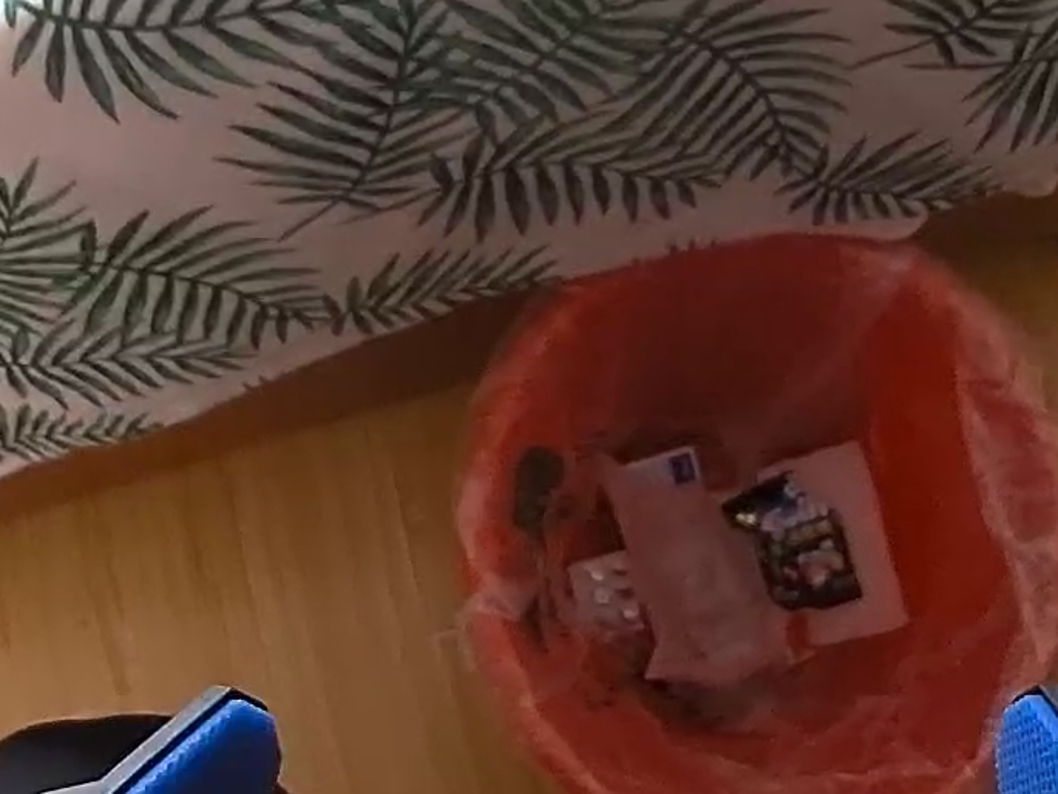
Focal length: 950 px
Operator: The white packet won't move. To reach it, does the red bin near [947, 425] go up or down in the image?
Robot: down
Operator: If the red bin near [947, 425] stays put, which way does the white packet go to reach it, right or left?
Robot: right
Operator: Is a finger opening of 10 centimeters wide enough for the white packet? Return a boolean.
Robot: true
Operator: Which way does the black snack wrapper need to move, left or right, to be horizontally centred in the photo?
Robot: left
